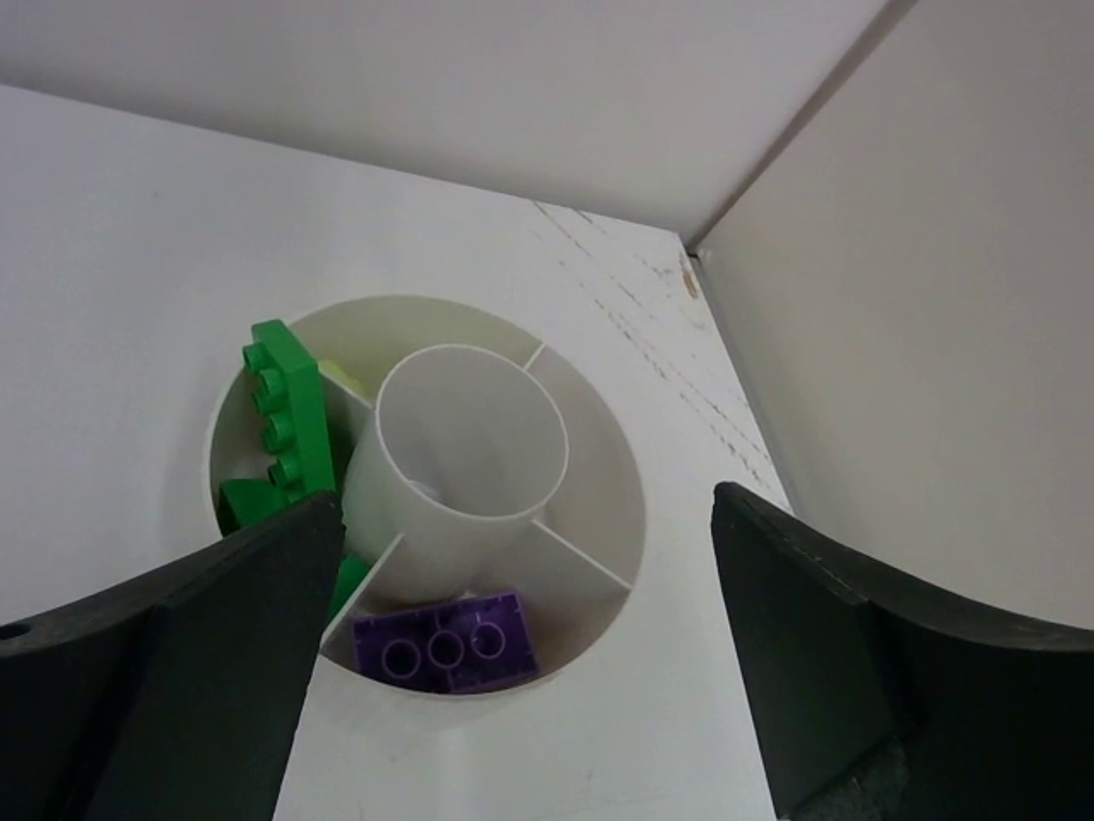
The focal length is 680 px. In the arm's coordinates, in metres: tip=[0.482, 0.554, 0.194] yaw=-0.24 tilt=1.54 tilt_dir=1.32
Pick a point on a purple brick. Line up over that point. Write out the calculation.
Purple brick: pixel (445, 642)
Going straight down, the gripper lands at: (391, 651)
Gap right in the picture ~ 0.019 m
Gap up in the picture ~ 0.007 m
Picture right, in the arm's axes = (cos(yaw), sin(yaw)) = (cos(-0.24), sin(-0.24)) = (0.971, -0.238)
Picture up, in the arm's axes = (-sin(yaw), cos(yaw)) = (0.238, 0.971)
Move = gap right * picture right + gap up * picture up = 0.019 * (0.971, -0.238) + 0.007 * (0.238, 0.971) = (0.020, 0.002) m
New position = tip + move = (0.482, 0.554) + (0.020, 0.002) = (0.502, 0.556) m
Length of the move = sqrt(0.020**2 + 0.002**2) = 0.02010 m
Lined up before moving (within 0.02 m)? 0.02010 >= 0.02, so no
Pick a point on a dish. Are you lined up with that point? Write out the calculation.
Dish: pixel (602, 448)
Going straight down, the gripper lands at: (391, 651)
Gap right in the picture ~ 0.064 m
Gap up in the picture ~ 0.079 m
Picture right, in the arm's axes = (cos(yaw), sin(yaw)) = (cos(-0.24), sin(-0.24)) = (0.971, -0.238)
Picture up, in the arm's axes = (-sin(yaw), cos(yaw)) = (0.238, 0.971)
Move = gap right * picture right + gap up * picture up = 0.064 * (0.971, -0.238) + 0.079 * (0.238, 0.971) = (0.081, 0.061) m
New position = tip + move = (0.482, 0.554) + (0.081, 0.061) = (0.563, 0.615) m
Length of the move = sqrt(0.081**2 + 0.061**2) = 0.101 m
Lined up (within 0.02 m)? 0.101 >= 0.02, so no
